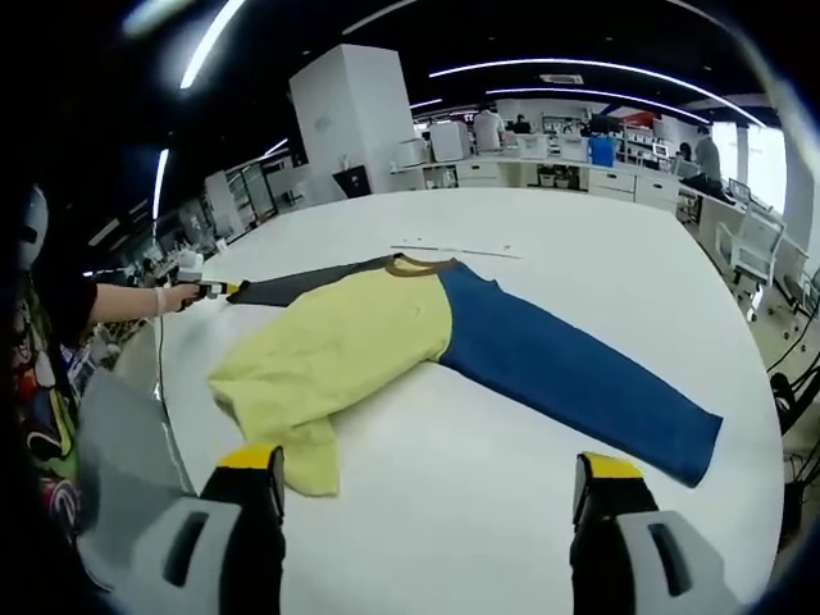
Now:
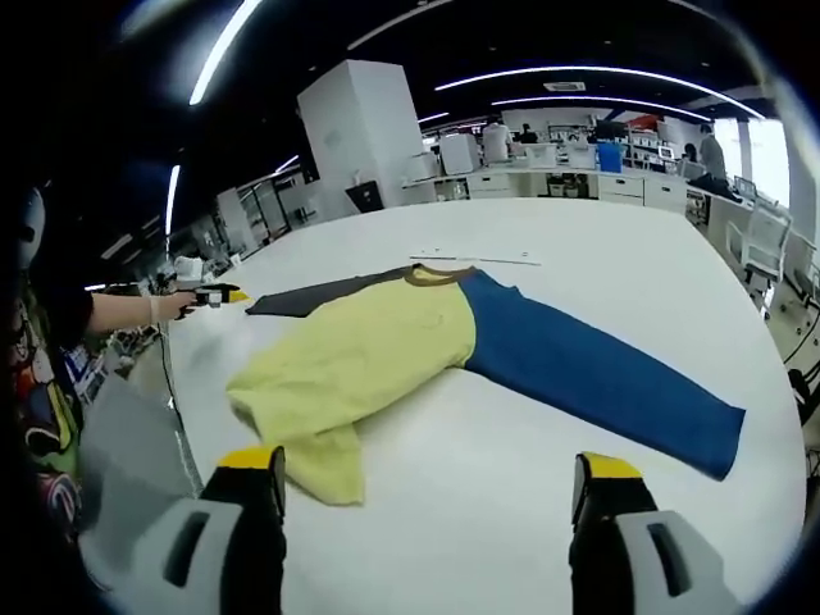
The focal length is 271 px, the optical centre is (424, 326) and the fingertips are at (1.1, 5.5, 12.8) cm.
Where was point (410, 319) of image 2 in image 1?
[388, 311]
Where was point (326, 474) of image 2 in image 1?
[302, 466]
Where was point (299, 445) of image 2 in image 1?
[277, 437]
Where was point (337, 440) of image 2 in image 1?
[313, 432]
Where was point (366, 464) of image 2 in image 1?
[341, 456]
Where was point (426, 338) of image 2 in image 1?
[402, 331]
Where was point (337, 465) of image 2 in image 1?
[314, 457]
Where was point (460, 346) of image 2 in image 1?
[436, 340]
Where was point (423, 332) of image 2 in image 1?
[400, 324]
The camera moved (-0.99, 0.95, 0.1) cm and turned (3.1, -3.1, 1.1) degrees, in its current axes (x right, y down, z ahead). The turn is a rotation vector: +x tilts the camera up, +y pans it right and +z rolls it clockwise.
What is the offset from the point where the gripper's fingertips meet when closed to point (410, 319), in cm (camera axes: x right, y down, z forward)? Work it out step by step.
Same point in image 1: (388, 311)
Lens distortion: small
With the camera's turn undone = (388, 311) rotated by (-3.1, 3.1, -1.1) degrees = (403, 326)
Parallax in x = 403 − 410 = -7 px, too small to triangulate
Depth by eye ≈ 37.2 cm
Right of the camera = (x − centre x) × depth ÷ focal length = (410 − 424) × 37.2 ÷ 271 = -1.9 cm
Down from the camera = (y − centre y) × depth ÷ focal length = (319 − 326) × 37.2 ÷ 271 = -1.0 cm
From the fingertips = (right, down, depth) − fingertips = (-1.9, -1.0, 37.2) − (1.1, 5.5, 12.8) = (-3.0, -6.5, 24.4) cm
If I closed now, would that point be between the fingertips? no
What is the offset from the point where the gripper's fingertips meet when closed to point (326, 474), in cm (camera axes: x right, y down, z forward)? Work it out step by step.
Same point in image 1: (302, 466)
Lens distortion: too large to triangulate
Depth by eye ≈ 19.9 cm
Right of the camera ≈ -8.6 cm
Down from the camera ≈ 12.9 cm
From the fingertips = (right, down, depth) − fingertips = (-8.6, 12.9, 19.9) − (1.1, 5.5, 12.8) = (-9.7, 7.4, 7.1) cm
If I closed now, would that point be between the fingertips? no
